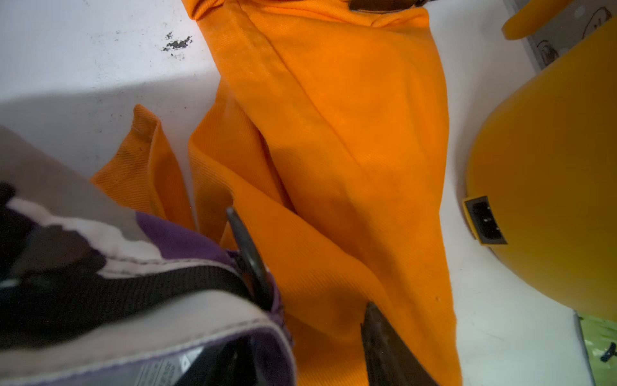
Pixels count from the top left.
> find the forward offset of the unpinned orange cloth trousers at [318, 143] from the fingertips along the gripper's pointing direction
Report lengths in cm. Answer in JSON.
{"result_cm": 6.7}
